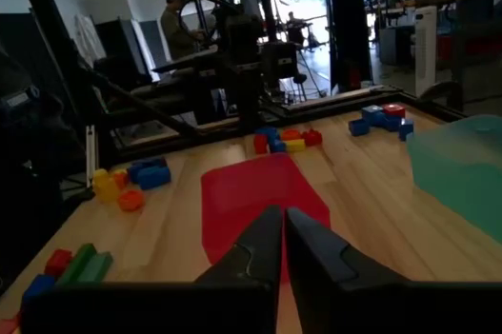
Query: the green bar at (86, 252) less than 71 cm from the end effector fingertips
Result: yes
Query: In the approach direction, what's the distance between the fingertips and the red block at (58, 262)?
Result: 21.8 cm
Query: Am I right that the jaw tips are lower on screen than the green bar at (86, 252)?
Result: no
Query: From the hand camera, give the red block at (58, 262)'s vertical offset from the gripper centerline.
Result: 19.1 cm down
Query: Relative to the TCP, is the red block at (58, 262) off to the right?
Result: no
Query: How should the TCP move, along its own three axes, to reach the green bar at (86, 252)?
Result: 23.1 cm left, 19.0 cm down and 23.6 cm forward
